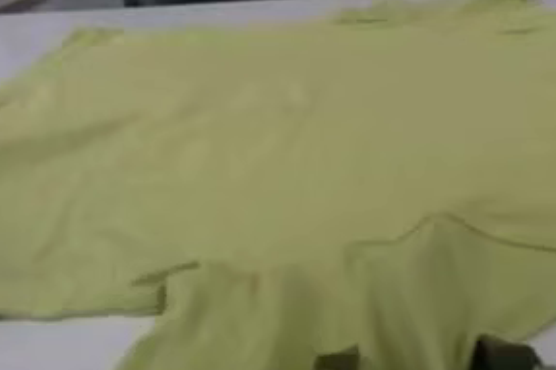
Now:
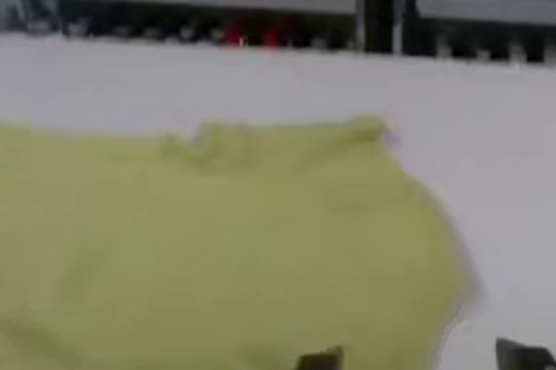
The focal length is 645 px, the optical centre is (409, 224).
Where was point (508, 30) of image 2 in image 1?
out of view
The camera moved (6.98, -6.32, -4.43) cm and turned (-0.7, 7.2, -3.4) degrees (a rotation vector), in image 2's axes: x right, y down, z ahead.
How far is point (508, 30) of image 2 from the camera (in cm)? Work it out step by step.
Match in image 1: out of view, so can't triangulate
Estimated depth ≈ 133.3 cm
